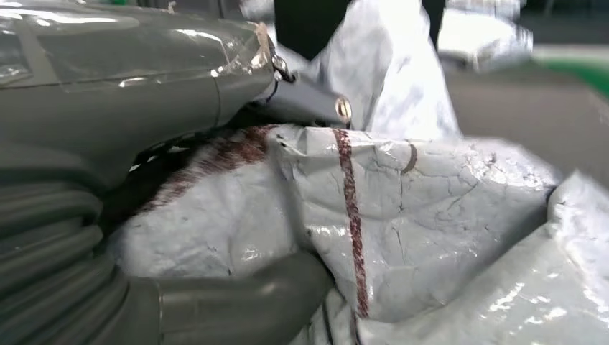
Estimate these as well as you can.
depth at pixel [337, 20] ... 276 mm
